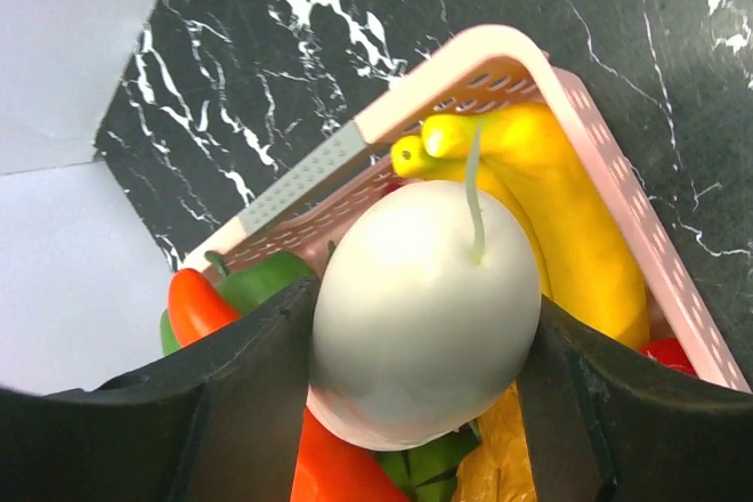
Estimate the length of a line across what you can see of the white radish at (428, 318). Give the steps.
True span ~ 5.4 cm
Edge pixels: (358, 219), (489, 406)
Span in the image = sqrt((489 - 358)**2 + (406 - 219)**2) = 228 px
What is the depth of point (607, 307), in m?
0.19
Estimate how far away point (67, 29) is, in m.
0.31
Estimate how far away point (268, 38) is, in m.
0.29
